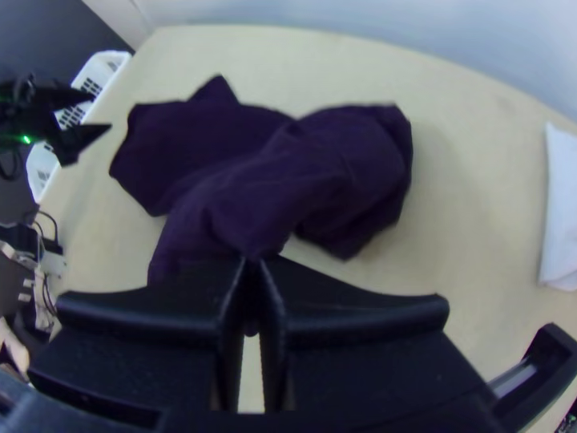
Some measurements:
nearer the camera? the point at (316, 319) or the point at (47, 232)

the point at (316, 319)

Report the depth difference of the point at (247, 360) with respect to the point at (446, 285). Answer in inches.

1.6 inches

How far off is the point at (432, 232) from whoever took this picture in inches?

10.9 inches

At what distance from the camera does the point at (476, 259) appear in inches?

9.9 inches

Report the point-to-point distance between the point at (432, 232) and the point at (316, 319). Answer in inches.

11.1 inches

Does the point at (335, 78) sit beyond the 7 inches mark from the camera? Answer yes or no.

yes

